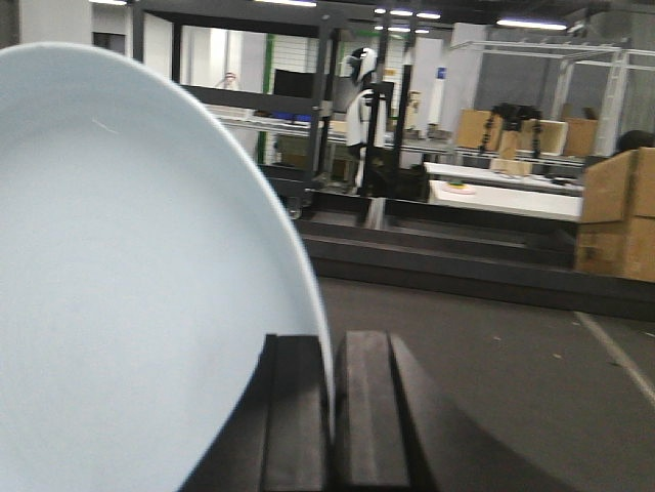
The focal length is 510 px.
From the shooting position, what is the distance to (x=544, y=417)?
2.205 feet

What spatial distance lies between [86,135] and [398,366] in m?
0.120

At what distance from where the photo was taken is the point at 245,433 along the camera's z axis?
0.077m

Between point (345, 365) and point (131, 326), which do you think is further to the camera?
point (131, 326)

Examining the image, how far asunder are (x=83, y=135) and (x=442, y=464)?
0.140 meters

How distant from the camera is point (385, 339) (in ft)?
0.345

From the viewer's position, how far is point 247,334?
138 mm

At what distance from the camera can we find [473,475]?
65 millimetres

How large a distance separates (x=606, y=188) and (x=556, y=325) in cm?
35.5

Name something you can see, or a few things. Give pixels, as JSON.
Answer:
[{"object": "white tabletop", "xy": [501, 198]}]

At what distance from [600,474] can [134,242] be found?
619 mm

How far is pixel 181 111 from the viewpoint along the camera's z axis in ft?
0.440

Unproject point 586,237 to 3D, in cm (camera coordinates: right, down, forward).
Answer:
(59.5, 1.8, 116.9)

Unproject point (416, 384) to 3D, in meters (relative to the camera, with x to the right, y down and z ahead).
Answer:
(0.016, 0.027, 0.089)

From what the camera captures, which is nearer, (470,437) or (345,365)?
(470,437)

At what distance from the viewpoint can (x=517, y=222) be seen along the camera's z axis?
1.850 metres

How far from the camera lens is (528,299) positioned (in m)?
1.037

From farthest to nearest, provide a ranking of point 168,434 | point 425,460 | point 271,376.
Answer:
point 168,434
point 271,376
point 425,460
